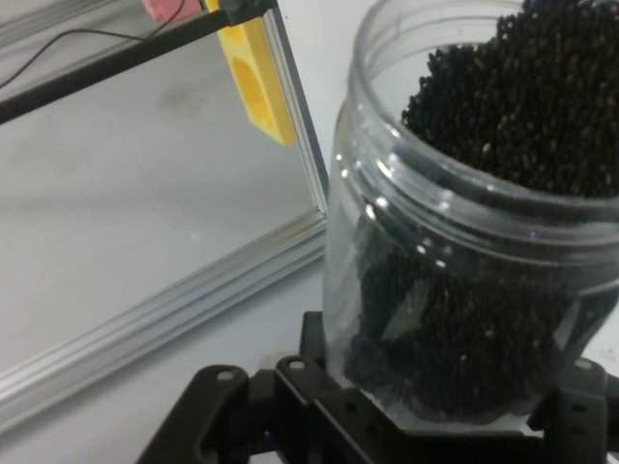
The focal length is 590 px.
Question: Check the photo: how much farther is the surface at (25, 242) than the yellow block near (253, 76)?
Answer: 1.1 feet.

Question: What's the distance to the surface at (66, 19) from the camera position?
Answer: 9.4 feet.

Question: Find the distance between the surface at (126, 105) and the camera.
Answer: 5.7 feet.

